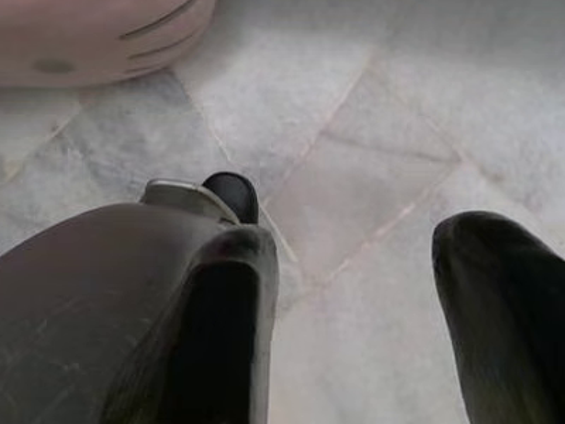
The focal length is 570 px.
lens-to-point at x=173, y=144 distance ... 23.7 in
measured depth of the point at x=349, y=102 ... 23.4 in
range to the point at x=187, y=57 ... 23.2 in
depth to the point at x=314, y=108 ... 23.4 in
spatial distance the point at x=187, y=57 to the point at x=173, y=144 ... 3.6 in
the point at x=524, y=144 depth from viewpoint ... 23.5 in
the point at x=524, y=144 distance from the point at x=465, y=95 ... 3.2 in
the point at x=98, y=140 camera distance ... 23.7 in
